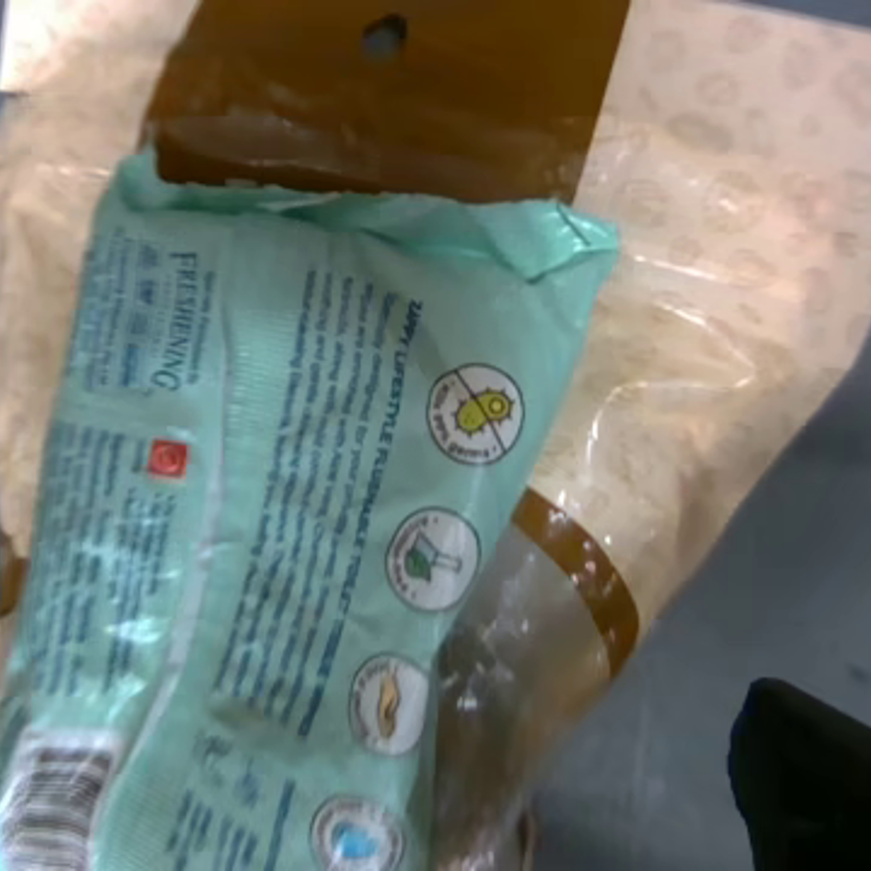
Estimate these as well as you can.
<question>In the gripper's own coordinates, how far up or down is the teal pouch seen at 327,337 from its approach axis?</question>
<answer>up: 1.5 inches</answer>
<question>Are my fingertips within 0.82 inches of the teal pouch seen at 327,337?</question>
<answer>no</answer>
